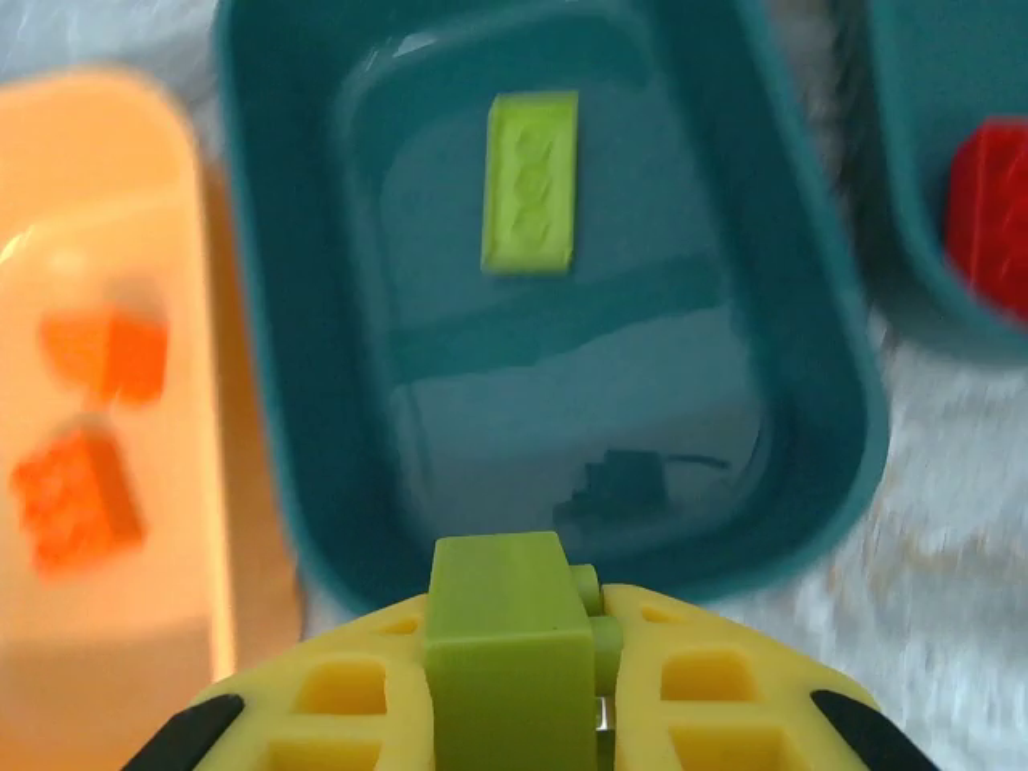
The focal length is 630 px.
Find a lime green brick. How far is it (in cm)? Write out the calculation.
Pixel: (508, 627)
Opposite edges: (424, 652), (593, 652)
Size in pixels = 593 - 424 = 169 px
Physical size: about 1.8 cm
Depth = focal length * physical size / size in pixels = 630 * 1.8 / 169 = 6.7 cm
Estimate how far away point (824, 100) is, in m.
0.226
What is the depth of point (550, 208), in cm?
22.8
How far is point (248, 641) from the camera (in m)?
0.183
